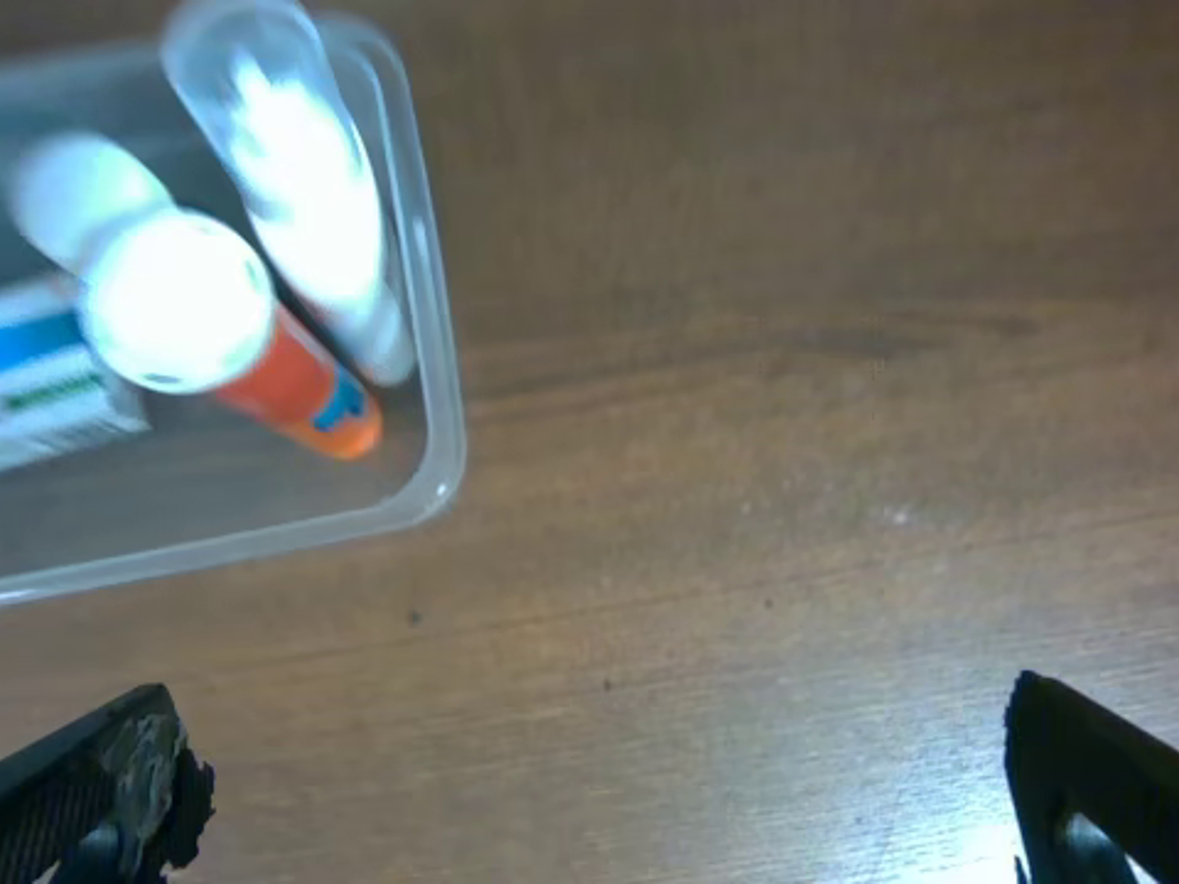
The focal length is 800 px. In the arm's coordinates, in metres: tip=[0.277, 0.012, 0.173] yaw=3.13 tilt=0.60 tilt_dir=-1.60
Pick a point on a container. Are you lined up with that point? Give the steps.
Container: pixel (202, 494)
Going straight down, the gripper lands at: (557, 629)
Offset right in the picture ≈ -0.129 m
Offset up in the picture ≈ 0.047 m
Picture right, in the arm's axes = (cos(yaw), sin(yaw)) = (cos(3.13), sin(3.13)) = (-1.000, 0.012)
Picture up, in the arm's axes = (-sin(yaw), cos(yaw)) = (-0.012, -1.000)
Move = offset right × picture right + offset up × picture up = -0.129 × (-1.000, 0.012) + 0.047 × (-0.012, -1.000) = (0.128, -0.049) m
Target = tip + move = (0.277, 0.012) + (0.128, -0.049) = (0.405, -0.037) m
Distance to move = √(0.128² + (-0.049)²) = 0.137 m
Lined up (within 0.02 m)? 0.137 ≥ 0.02, so no
